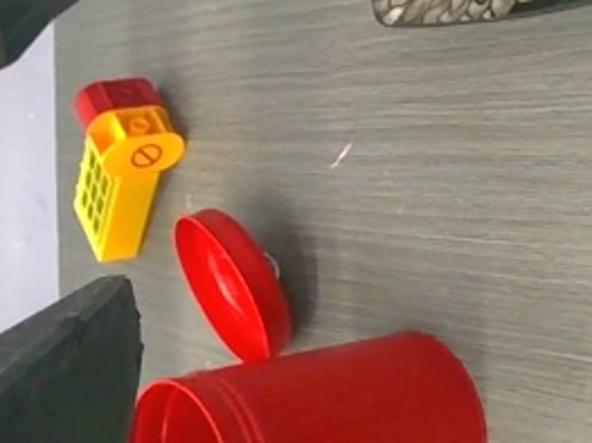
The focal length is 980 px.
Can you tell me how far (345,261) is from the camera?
59.5cm

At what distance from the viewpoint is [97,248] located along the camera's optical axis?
2.624ft

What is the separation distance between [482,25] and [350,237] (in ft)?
0.527

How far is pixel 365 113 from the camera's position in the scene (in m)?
0.571

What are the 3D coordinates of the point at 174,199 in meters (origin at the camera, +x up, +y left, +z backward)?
(0.018, 0.090, -0.762)

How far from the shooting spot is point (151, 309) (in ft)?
2.629

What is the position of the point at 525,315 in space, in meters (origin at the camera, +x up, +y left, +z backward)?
(-0.047, -0.116, -0.479)

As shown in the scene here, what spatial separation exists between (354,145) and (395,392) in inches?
6.33

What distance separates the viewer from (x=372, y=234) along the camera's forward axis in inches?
22.54

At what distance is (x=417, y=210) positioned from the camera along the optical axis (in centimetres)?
53.9

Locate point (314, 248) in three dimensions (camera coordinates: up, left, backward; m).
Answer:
(-0.017, -0.014, -0.621)

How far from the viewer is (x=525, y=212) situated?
47.5 centimetres

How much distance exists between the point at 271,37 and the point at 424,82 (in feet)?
0.496

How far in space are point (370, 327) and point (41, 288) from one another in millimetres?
529

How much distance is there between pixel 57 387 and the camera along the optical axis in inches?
4.66

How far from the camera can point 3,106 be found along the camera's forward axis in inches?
38.54

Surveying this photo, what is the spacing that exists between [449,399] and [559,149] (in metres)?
0.142
